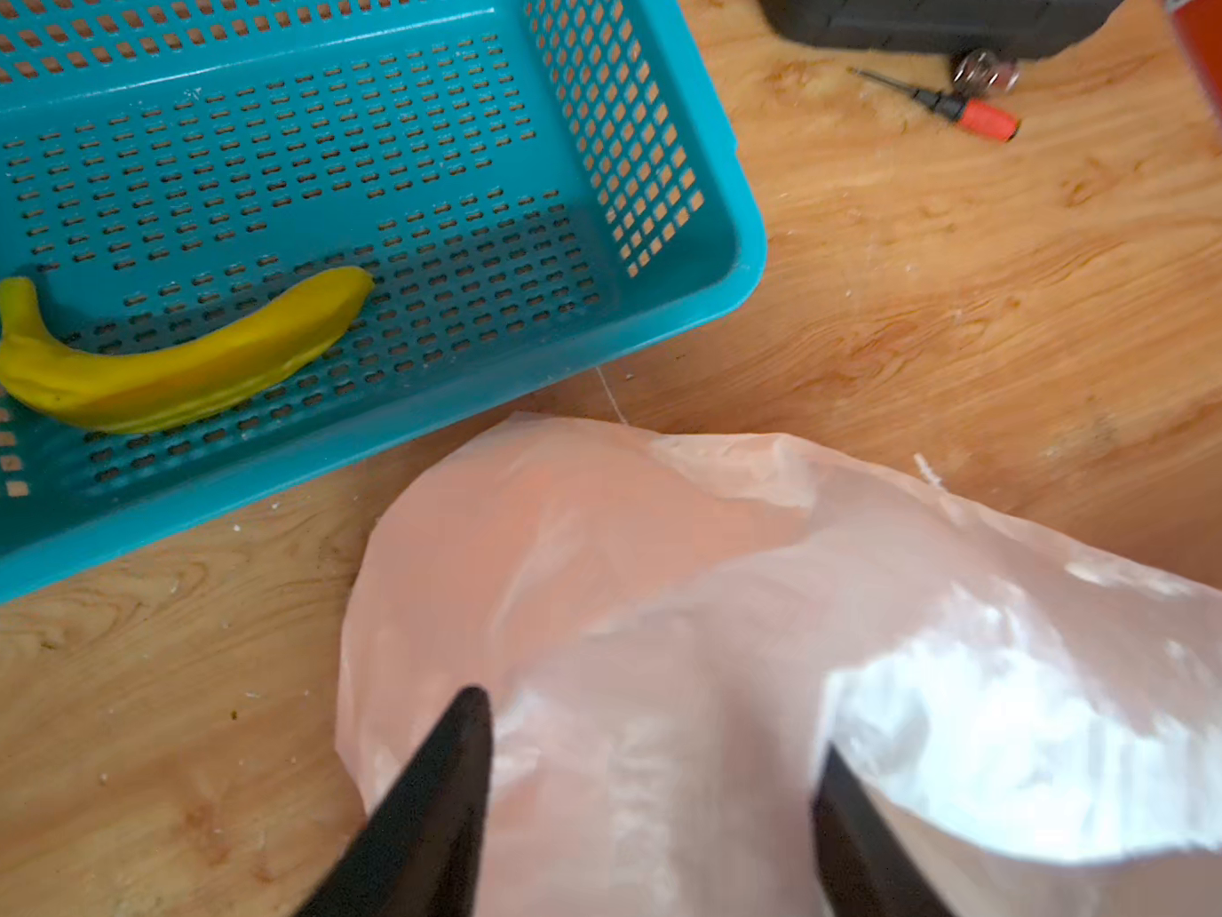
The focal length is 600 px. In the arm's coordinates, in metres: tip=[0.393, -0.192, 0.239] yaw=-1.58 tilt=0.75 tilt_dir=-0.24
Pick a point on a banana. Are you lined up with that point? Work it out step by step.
Banana: pixel (155, 390)
Going straight down, the gripper lands at: (526, 600)
Gap right in the image ≈ -0.163 m
Gap up in the image ≈ 0.086 m
Image right, in the arm's axes = (cos(yaw), sin(yaw)) = (cos(-1.58), sin(-1.58)) = (-0.009, -1.000)
Image up, in the arm's axes = (-sin(yaw), cos(yaw)) = (1.000, -0.009)
Move = gap right × image right + gap up × image up = -0.163 × (-0.009, -1.000) + 0.086 × (1.000, -0.009) = (0.087, 0.162) m
New position = tip + move = (0.393, -0.192) + (0.087, 0.162) = (0.480, -0.030) m
Length of the move = √(0.087² + 0.162²) = 0.184 m
Lined up (within 0.02 m)? 0.184 ≥ 0.02, so no
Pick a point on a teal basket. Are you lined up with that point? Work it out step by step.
Teal basket: pixel (161, 87)
Going straight down, the gripper lands at: (526, 600)
Gap right in the image ≈ -0.197 m
Gap up in the image ≈ 0.240 m
Image right, in the arm's axes = (cos(yaw), sin(yaw)) = (cos(-1.58), sin(-1.58)) = (-0.009, -1.000)
Image up, in the arm's axes = (-sin(yaw), cos(yaw)) = (1.000, -0.009)
Move = gap right × image right + gap up × image up = -0.197 × (-0.009, -1.000) + 0.240 × (1.000, -0.009) = (0.242, 0.195) m
New position = tip + move = (0.393, -0.192) + (0.242, 0.195) = (0.635, 0.003) m
Length of the move = √(0.242² + 0.195²) = 0.311 m
Lined up (within 0.02 m)? 0.311 ≥ 0.02, so no
